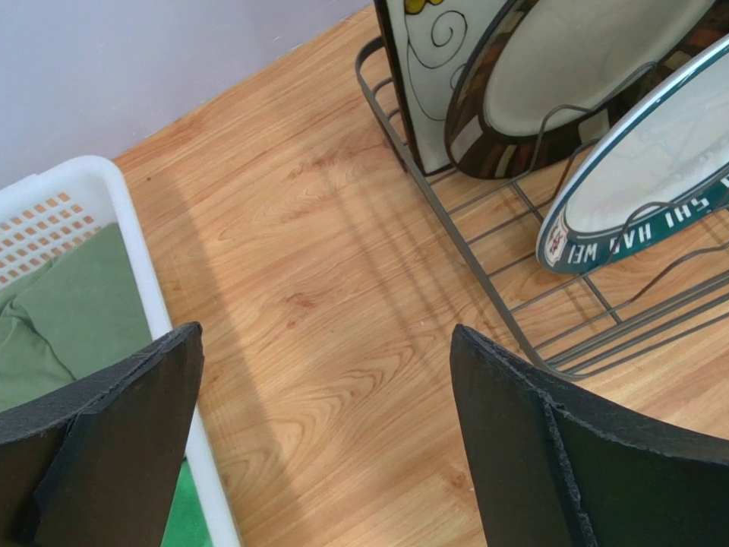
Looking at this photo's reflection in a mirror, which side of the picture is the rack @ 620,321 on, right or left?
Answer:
left
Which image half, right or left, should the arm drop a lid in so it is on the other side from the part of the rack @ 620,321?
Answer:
left
